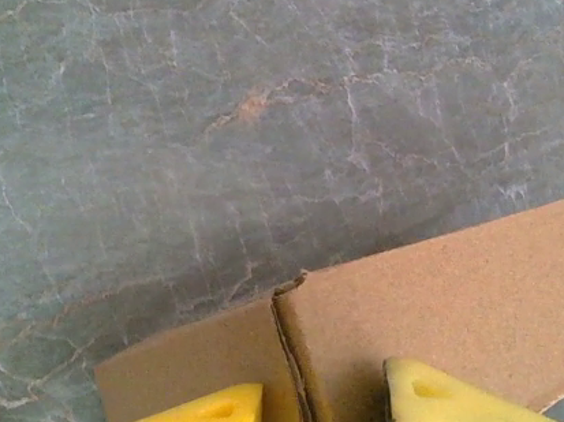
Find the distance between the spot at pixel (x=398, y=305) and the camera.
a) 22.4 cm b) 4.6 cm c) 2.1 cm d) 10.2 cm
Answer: d
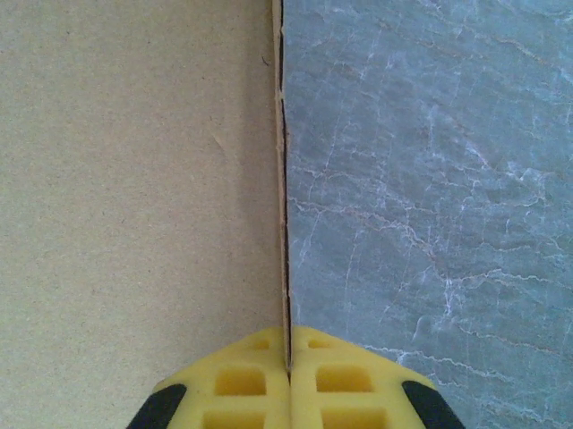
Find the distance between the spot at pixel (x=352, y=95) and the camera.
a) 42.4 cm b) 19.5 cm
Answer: b
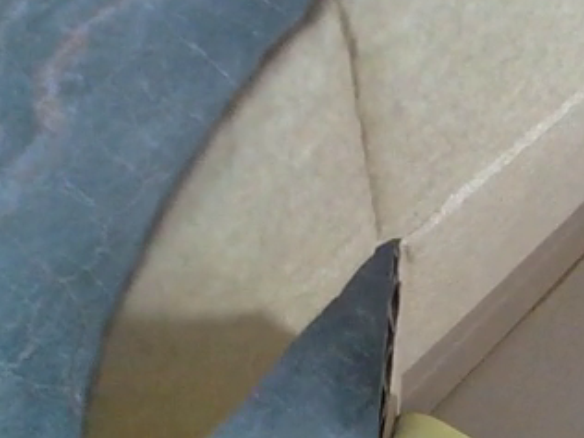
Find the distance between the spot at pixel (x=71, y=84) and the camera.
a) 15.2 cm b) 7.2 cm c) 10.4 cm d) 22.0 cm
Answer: d
